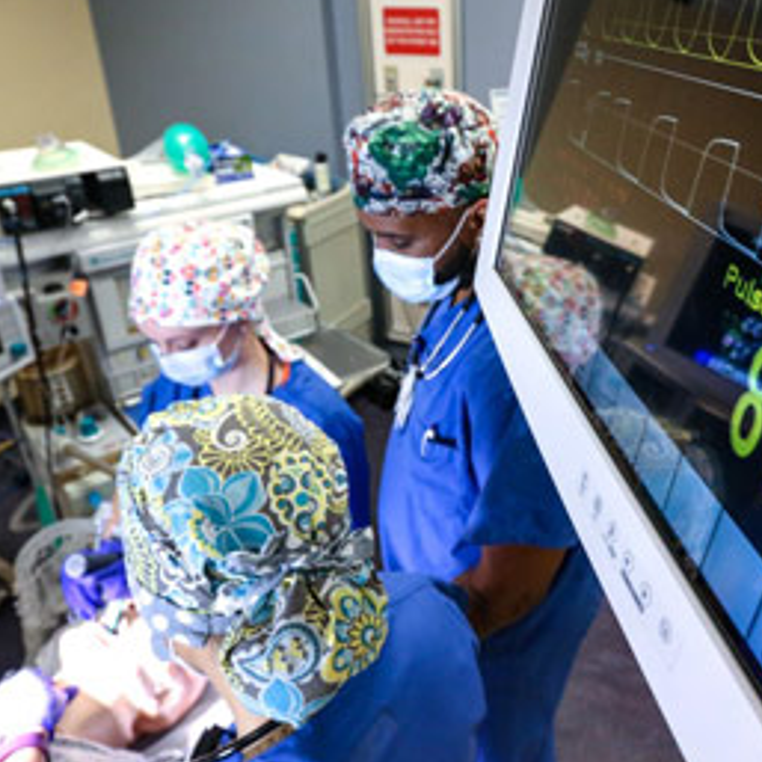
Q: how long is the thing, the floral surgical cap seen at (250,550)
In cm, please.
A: ~29.7 centimetres
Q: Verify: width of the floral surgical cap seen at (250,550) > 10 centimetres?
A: Yes
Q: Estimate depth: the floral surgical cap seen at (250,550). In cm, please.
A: ~68.2 centimetres
